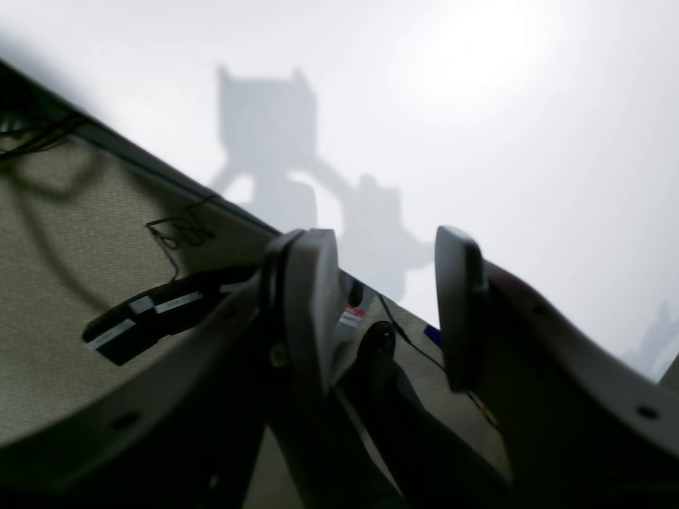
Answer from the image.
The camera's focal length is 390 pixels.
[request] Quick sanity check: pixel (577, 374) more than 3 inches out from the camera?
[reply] No
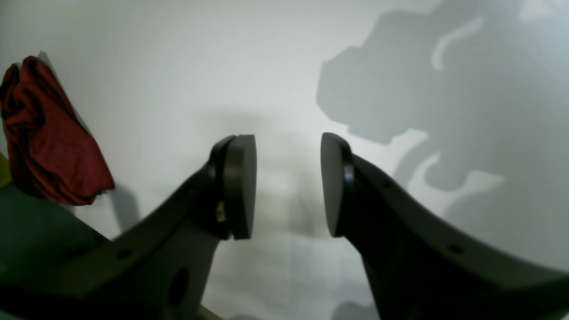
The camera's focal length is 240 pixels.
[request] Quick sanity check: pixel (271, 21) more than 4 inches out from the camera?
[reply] Yes
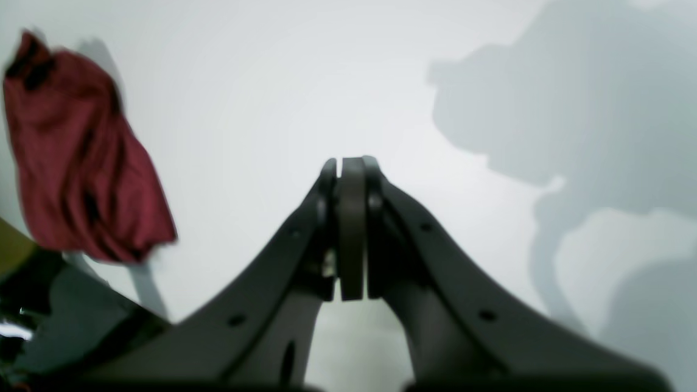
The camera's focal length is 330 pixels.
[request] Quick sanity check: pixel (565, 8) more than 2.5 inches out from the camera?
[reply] Yes
